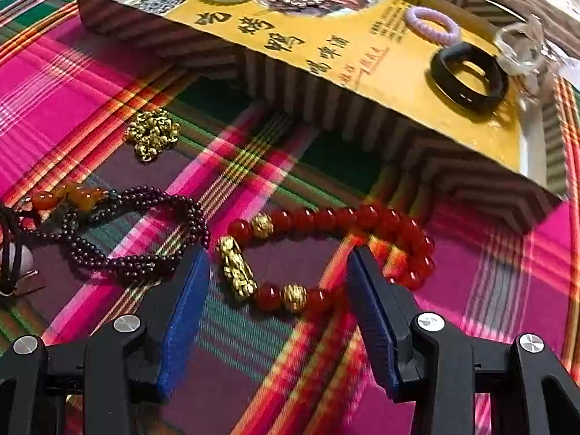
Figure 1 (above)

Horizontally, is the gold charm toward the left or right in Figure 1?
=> left
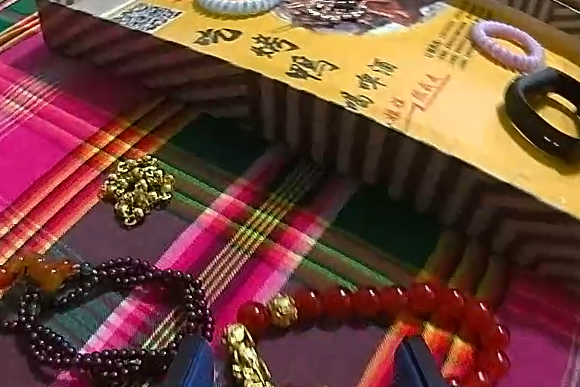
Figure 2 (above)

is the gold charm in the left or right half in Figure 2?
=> left
